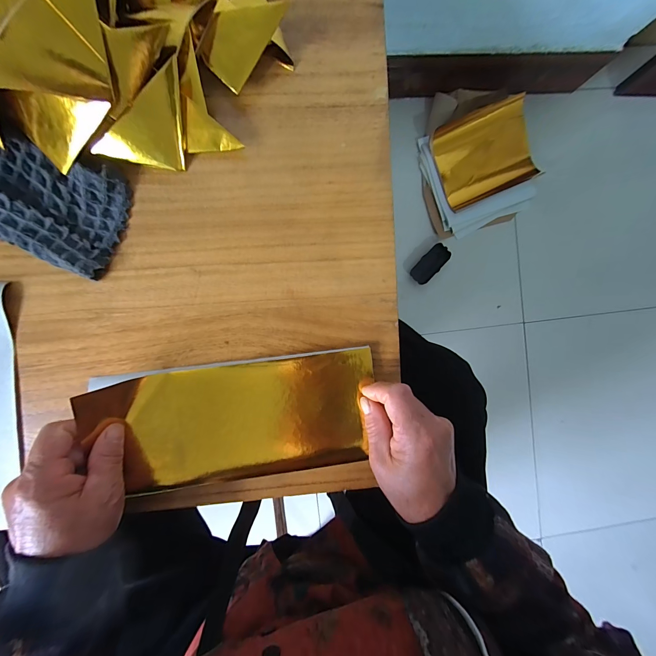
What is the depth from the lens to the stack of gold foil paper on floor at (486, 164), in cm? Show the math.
Opposite edges: (460, 90), (460, 237)
Real size across the view ≈ 36.7 cm
Size in pixels = 237 - 90 = 147 px
Focal length ≈ 290 px
Depth = focal length * real size / size in pixels = 290 * 36.7 / 147 = 72.4 cm
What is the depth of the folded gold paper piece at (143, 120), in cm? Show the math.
Opposite edges: (175, 54), (175, 170)
Real size across the view ≈ 9.5 cm
Size in pixels = 170 - 54 = 116 px
Depth = focal length * real size / size in pixels = 290 * 9.5 / 116 = 23.8 cm
